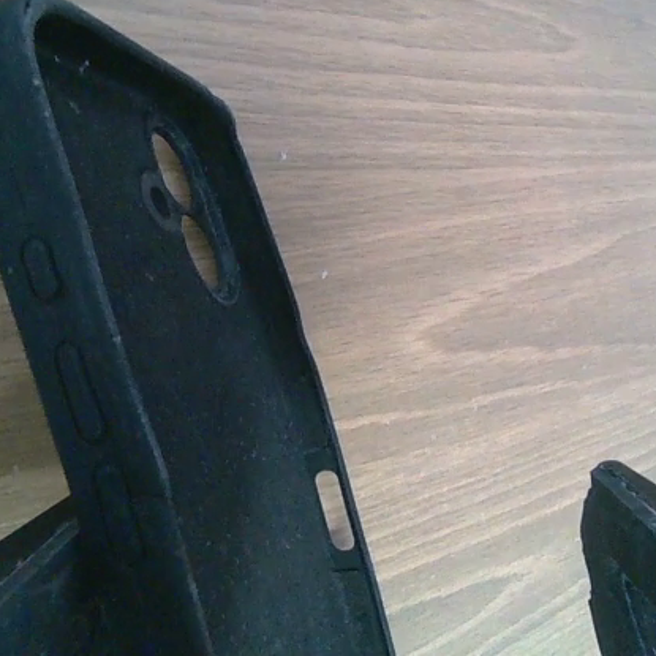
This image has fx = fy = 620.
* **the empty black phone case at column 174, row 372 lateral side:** left
